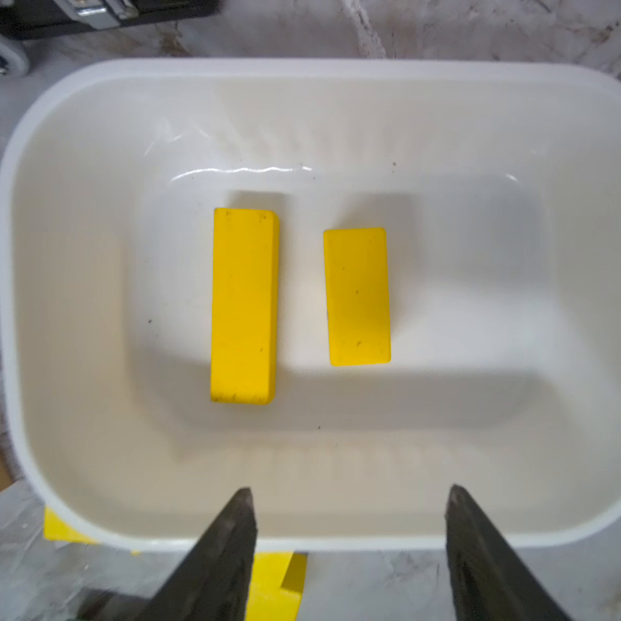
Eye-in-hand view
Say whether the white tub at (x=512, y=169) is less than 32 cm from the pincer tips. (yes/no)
yes
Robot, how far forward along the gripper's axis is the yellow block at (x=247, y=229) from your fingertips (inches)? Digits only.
4.0
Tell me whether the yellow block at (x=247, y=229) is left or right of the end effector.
left
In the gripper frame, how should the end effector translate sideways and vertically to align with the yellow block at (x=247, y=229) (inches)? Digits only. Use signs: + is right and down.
(-2.0, -1.8)
